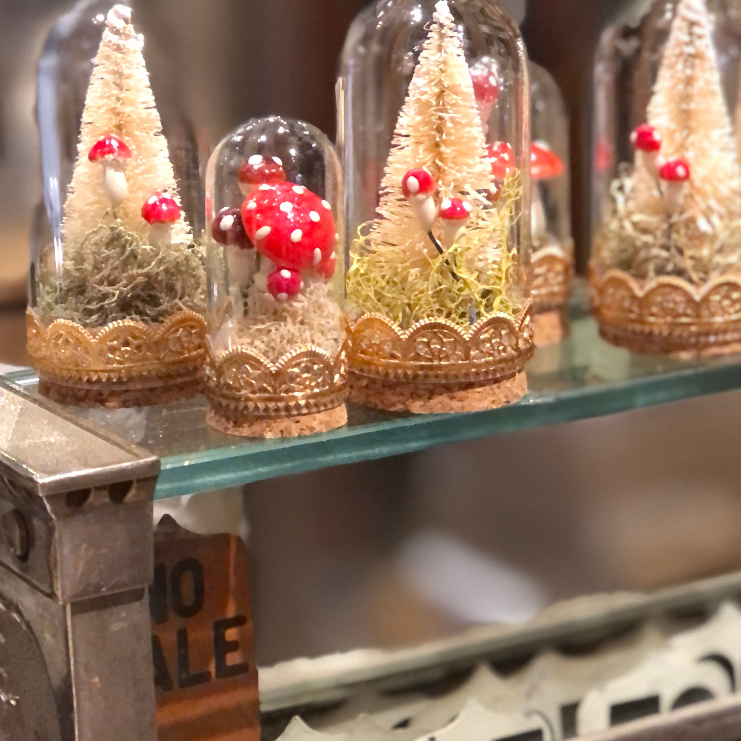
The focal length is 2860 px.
To grasp the red mushroom cap near (290, 227), the gripper must open about 2.3 cm.
Lengthwise, the dried moss clump near (445, 274) comes in at around 3.9 cm.
From the glass shelf near (545, 403) to the dried moss clump near (445, 274) it is 4.0 cm.
Seen from the camera, the miniature terrarium near (436, 200) lies at a depth of 64.9 cm.
To grasp the cream bottle brush tree near (459, 176), the gripper must open about 3.0 cm.
